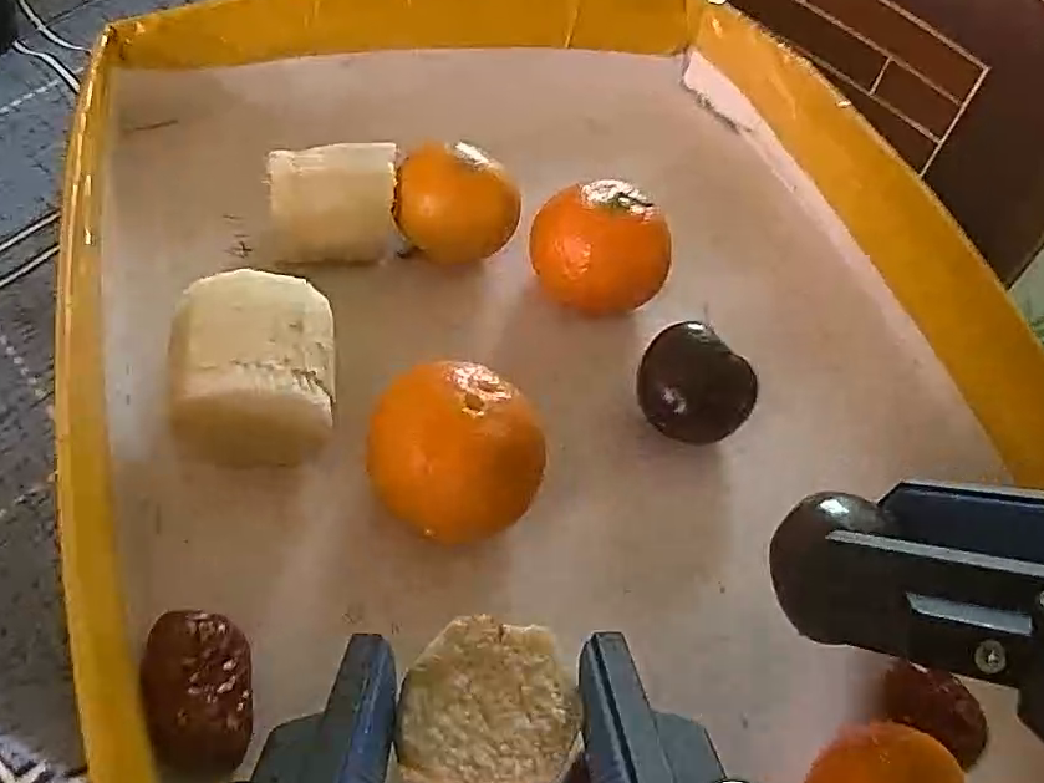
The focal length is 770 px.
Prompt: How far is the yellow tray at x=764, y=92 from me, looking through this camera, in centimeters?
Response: It's about 24.6 cm away.

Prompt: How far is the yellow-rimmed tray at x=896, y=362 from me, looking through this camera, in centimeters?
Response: It's about 21.2 cm away.

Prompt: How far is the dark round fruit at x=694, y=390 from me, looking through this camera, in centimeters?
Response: It's about 17.2 cm away.

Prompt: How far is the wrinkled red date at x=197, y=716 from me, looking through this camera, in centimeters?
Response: It's about 12.2 cm away.

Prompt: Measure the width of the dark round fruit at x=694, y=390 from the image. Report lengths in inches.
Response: My estimate is 1.1 in.

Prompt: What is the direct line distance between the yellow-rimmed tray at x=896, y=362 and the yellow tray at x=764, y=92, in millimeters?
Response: 112 mm

